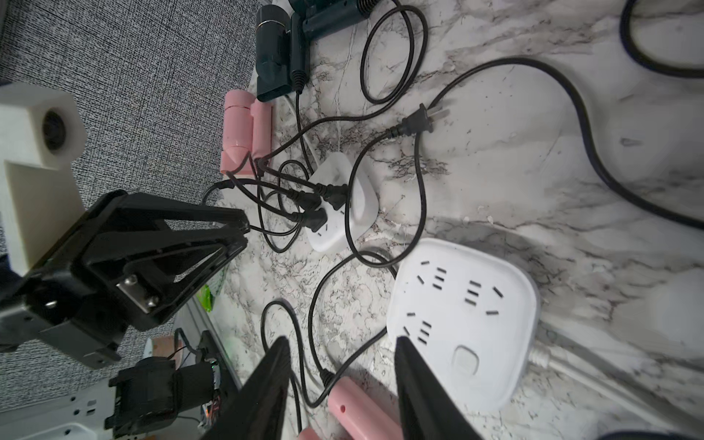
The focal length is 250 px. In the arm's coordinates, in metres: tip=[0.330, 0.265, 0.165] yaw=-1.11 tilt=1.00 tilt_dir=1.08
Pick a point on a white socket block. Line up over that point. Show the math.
White socket block: at (463, 307)
Where the gripper would land: (456, 326)
Offset right in the image ~ 0.007 m
Offset up in the image ~ 0.012 m
Image right, in the arm's axes = (cos(yaw), sin(yaw)) = (cos(-1.11), sin(-1.11)) = (0.445, -0.896)
Image up, in the arm's axes = (-sin(yaw), cos(yaw)) = (0.896, 0.445)
Move = offset right * image right + offset up * image up = 0.007 * (0.445, -0.896) + 0.012 * (0.896, 0.445) = (0.014, -0.001) m
Goal = tip + move = (0.330, 0.265) + (0.014, -0.001) = (0.344, 0.264) m
Distance to move = sqrt(0.014**2 + (-0.001)**2) = 0.014 m
Already lined up (within 0.02 m)? 0.014 < 0.02, so yes
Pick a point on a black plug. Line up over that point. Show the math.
Black plug: at (314, 217)
Where the gripper would land: (456, 326)
Offset right in the image ~ -0.139 m
Offset up in the image ~ 0.099 m
Image right, in the arm's axes = (cos(yaw), sin(yaw)) = (cos(-1.11), sin(-1.11)) = (0.445, -0.896)
Image up, in the arm's axes = (-sin(yaw), cos(yaw)) = (0.896, 0.445)
Move = offset right * image right + offset up * image up = -0.139 * (0.445, -0.896) + 0.099 * (0.896, 0.445) = (0.027, 0.169) m
Goal = tip + move = (0.330, 0.265) + (0.027, 0.169) = (0.357, 0.434) m
Distance to move = sqrt(0.027**2 + 0.169**2) = 0.171 m
Already lined up (within 0.02 m)? 0.171 >= 0.02, so no
